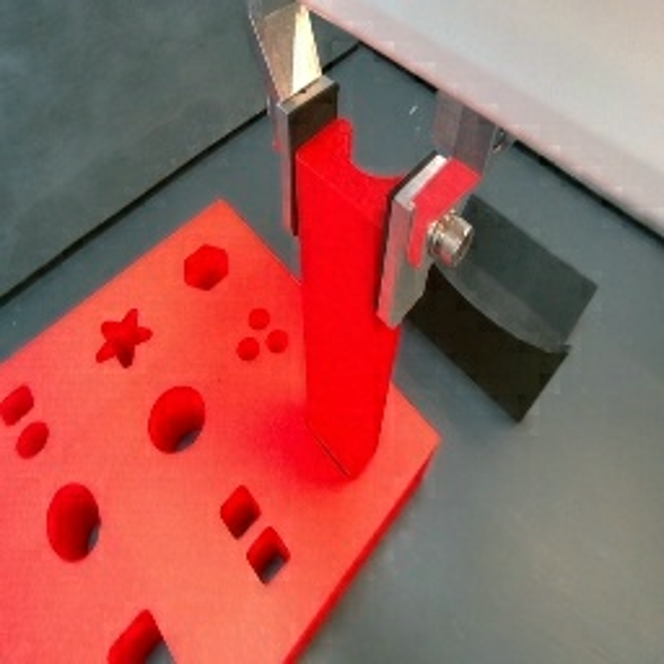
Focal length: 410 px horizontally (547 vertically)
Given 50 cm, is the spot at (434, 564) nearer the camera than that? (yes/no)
Yes.
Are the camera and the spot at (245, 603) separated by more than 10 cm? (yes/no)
Yes.
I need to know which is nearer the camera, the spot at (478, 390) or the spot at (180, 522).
spot at (180, 522)
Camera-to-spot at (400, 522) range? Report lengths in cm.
27.7
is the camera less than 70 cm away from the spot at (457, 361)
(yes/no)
Yes.
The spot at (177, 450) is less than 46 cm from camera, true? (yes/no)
Yes.
